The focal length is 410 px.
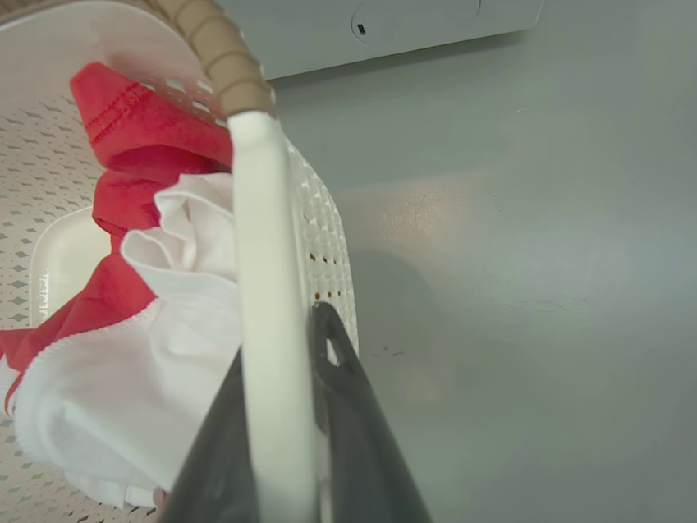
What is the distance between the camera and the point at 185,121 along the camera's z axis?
158 mm

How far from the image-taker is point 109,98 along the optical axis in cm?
15.4

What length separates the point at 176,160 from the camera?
163 millimetres

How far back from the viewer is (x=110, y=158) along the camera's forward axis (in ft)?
0.529
